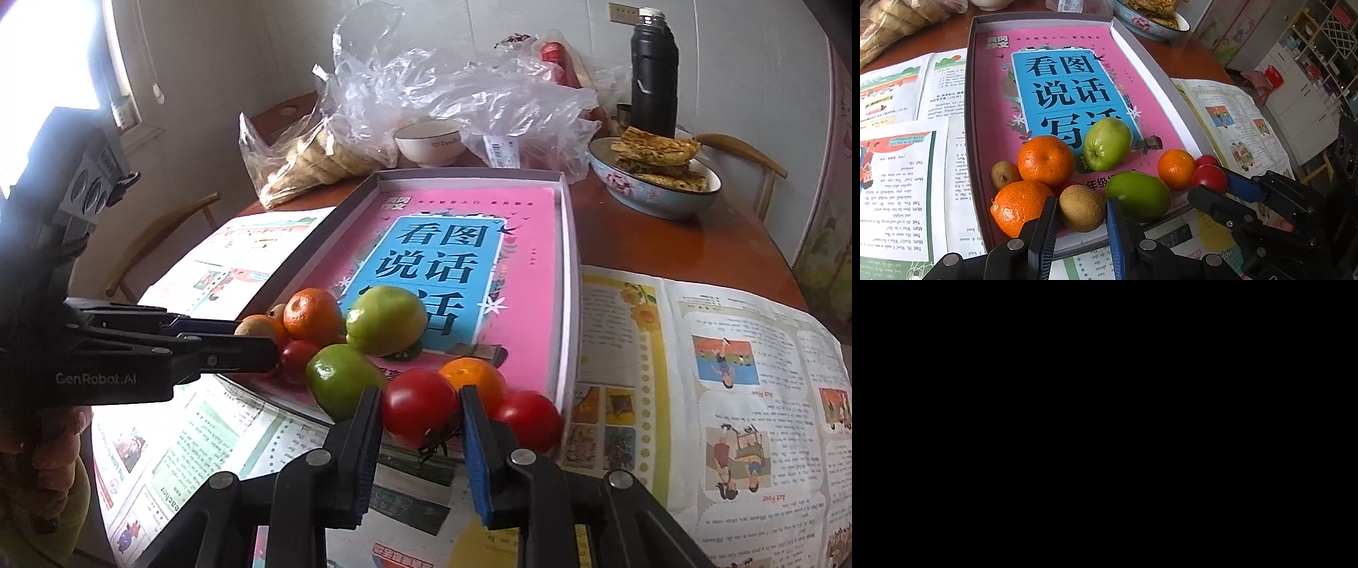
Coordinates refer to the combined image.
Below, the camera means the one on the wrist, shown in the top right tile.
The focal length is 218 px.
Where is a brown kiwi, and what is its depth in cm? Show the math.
Location: (1081, 206)
Edges: (1078, 184), (1088, 232)
Apparent size = sqrt((1088 - 1078)**2 + (232 - 184)**2) = 49 px
Actual size ~ 2.7 cm
Distance from the camera = focal length * actual size / apparent size = 218 * 2.7 / 49 = 12.0 cm
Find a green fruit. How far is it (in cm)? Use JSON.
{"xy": [1138, 194], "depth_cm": 14.3}
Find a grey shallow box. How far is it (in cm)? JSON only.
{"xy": [968, 103], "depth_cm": 16.9}
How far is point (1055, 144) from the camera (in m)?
0.15
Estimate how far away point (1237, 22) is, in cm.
137.9
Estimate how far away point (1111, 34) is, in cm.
32.6
